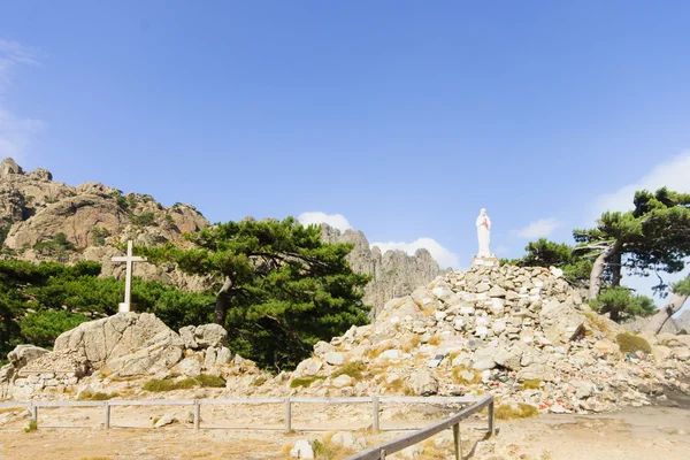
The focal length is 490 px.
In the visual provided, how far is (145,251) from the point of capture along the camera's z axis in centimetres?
2517

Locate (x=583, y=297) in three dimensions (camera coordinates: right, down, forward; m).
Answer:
(16.32, 4.60, 33.31)

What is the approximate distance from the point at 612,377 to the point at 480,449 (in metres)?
9.74

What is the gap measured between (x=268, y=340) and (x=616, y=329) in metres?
18.1

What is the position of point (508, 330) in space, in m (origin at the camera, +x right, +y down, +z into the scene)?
(6.24, 3.83, 18.55)

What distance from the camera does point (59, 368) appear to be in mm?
20156

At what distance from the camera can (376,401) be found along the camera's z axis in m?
10.6

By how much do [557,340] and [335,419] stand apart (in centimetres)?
967

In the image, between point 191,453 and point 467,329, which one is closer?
point 191,453

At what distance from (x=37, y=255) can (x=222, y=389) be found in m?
74.6

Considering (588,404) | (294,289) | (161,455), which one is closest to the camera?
(161,455)

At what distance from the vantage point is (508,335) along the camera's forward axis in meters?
18.4

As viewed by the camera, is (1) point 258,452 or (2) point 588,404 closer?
(1) point 258,452

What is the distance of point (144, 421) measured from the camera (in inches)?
548

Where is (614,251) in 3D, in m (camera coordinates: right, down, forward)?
(17.67, 1.39, 31.91)

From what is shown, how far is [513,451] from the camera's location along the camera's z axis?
28.8 feet

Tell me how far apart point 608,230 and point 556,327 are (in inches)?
611

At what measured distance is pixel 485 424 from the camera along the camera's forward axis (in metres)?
11.6

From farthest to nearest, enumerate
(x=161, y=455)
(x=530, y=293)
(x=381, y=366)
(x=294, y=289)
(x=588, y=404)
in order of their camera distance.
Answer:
(x=294, y=289) → (x=530, y=293) → (x=381, y=366) → (x=588, y=404) → (x=161, y=455)

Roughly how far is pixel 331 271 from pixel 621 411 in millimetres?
16221

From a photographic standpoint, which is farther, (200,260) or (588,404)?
(200,260)

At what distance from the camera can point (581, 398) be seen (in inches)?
553

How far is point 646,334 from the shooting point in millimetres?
23797
